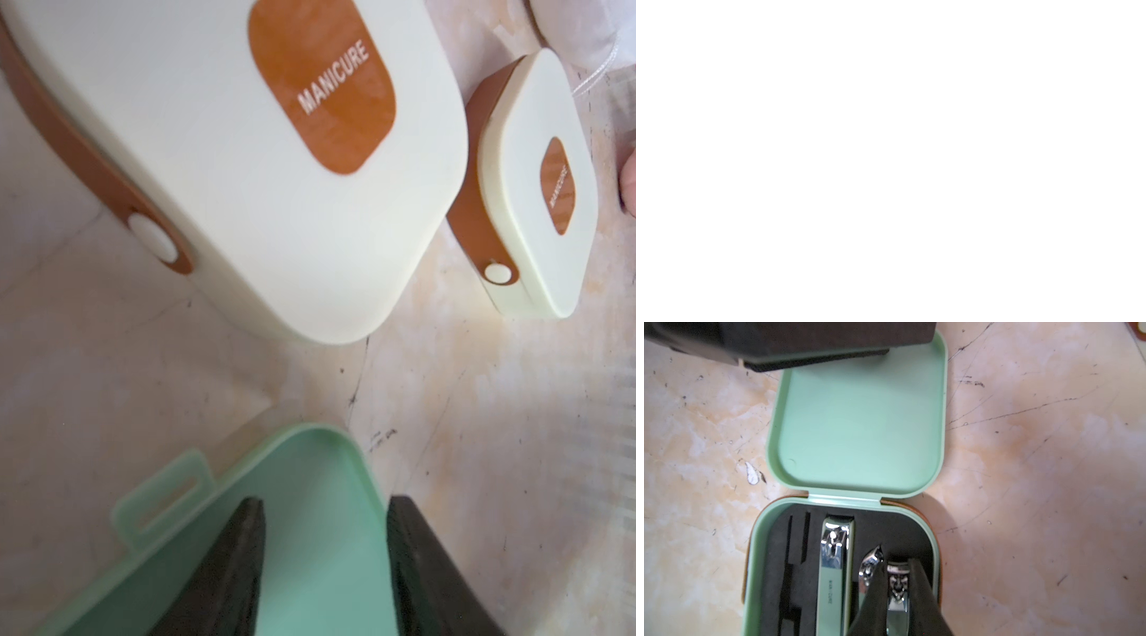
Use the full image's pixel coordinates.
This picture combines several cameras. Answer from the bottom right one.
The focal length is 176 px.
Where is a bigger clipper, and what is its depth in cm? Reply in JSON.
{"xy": [835, 566], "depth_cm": 10.3}
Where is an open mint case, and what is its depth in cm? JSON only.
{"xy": [752, 593], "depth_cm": 10.2}
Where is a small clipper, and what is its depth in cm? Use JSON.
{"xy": [898, 607], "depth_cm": 10.3}
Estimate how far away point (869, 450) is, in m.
0.110
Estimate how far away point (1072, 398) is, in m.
0.110
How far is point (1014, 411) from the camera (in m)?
0.113
